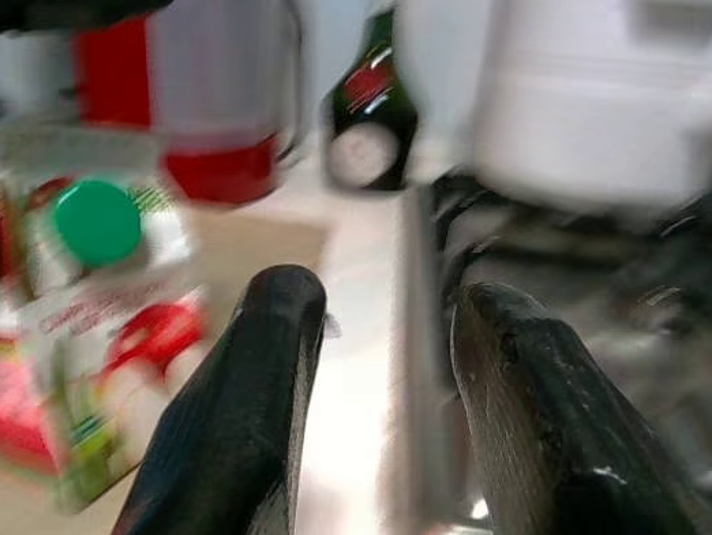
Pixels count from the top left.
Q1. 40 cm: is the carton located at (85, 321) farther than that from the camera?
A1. no

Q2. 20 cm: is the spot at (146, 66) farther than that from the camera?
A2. yes

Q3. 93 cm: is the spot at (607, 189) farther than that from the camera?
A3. no

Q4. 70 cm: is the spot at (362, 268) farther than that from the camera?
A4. no

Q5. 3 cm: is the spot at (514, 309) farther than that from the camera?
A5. yes

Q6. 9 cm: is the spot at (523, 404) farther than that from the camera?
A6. no

